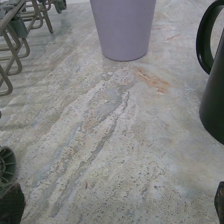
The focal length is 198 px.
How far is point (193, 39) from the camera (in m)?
0.27
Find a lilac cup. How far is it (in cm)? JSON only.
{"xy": [123, 28], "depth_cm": 21.0}
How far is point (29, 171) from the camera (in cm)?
14.9
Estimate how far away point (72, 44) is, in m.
0.29
